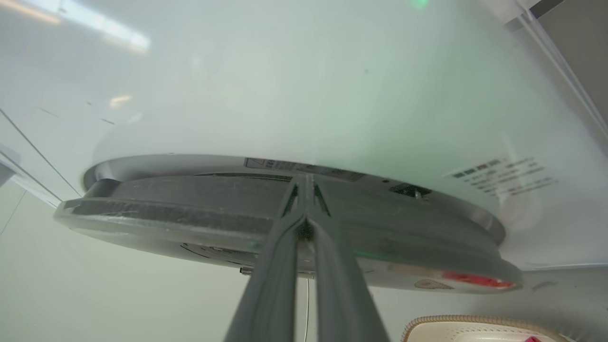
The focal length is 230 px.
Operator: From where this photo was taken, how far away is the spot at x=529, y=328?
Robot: 31.4 centimeters.
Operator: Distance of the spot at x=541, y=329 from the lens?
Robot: 30.4 centimeters.
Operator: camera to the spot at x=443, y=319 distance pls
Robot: 42.3 centimeters.
